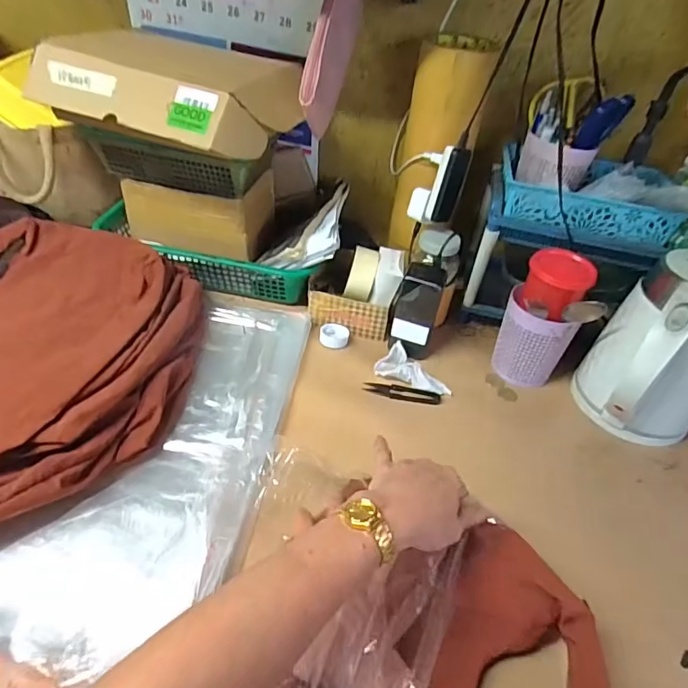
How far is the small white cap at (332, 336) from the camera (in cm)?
70.9
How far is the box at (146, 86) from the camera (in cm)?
62.8
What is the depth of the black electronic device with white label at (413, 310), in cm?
67.2
